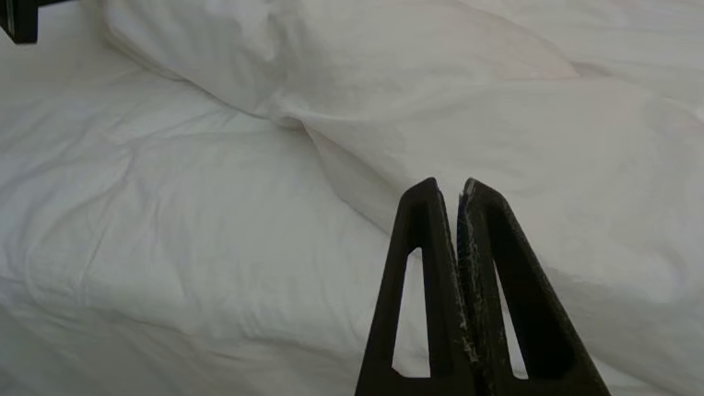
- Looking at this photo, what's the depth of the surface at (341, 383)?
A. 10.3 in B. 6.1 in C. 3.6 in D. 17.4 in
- D
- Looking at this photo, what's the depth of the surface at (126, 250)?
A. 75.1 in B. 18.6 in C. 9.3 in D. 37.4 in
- B
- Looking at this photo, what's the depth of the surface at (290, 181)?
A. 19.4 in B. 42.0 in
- A
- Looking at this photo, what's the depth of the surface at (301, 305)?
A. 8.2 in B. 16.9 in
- B
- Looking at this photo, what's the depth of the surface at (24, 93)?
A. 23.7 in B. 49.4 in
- A
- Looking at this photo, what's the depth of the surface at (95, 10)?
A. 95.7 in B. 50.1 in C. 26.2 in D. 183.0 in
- C
